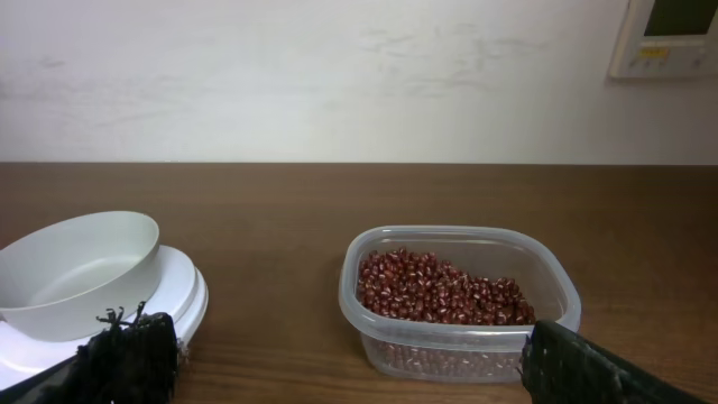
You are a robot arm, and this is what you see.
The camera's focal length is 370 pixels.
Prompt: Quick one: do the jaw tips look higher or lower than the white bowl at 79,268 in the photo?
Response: Lower

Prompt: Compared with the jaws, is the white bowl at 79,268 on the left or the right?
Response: Left

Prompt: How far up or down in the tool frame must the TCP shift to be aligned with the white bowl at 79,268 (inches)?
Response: Down 4.6 inches

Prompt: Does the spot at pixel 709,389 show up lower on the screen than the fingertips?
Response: Yes

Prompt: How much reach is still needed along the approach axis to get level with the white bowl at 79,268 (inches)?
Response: 7.7 inches

